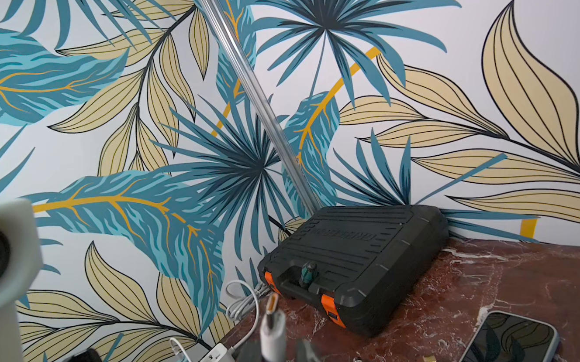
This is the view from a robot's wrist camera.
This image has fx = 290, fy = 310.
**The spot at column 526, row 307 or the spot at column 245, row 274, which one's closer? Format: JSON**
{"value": "spot at column 526, row 307"}

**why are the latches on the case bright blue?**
they aren't blue, the latches on the case are orange.

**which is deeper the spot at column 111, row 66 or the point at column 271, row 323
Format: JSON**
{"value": "spot at column 111, row 66"}

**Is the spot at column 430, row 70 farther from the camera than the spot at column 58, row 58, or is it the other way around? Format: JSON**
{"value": "spot at column 58, row 58"}

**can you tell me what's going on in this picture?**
a dark plastic tool case sits on a reddish-brown marbled surface against leafy wallpaper, with a phone and some white cables nearby.

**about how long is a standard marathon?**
about 42 kilometres

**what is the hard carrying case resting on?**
a reddish-brown marbled surface

